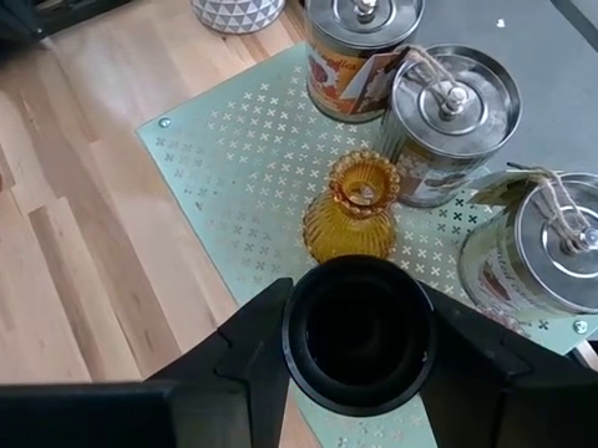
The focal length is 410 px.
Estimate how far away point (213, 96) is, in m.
0.339
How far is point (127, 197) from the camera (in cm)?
45.7
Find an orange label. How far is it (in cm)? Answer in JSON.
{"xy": [350, 80], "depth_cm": 27.2}
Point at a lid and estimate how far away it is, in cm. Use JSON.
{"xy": [470, 132], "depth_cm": 23.4}
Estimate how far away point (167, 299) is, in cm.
42.4
